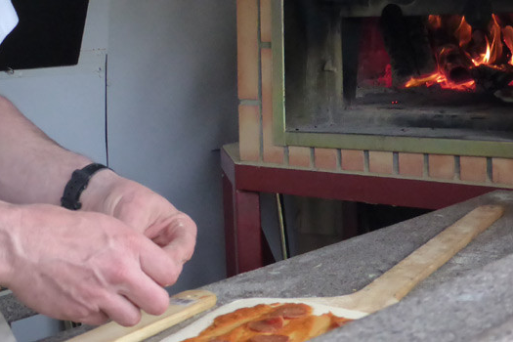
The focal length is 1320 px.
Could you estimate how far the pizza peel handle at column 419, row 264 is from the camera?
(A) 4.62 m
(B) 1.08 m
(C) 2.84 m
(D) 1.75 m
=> (D)
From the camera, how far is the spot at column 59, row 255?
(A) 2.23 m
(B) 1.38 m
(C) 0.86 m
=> (B)
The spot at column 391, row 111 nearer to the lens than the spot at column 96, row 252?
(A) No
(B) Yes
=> (A)
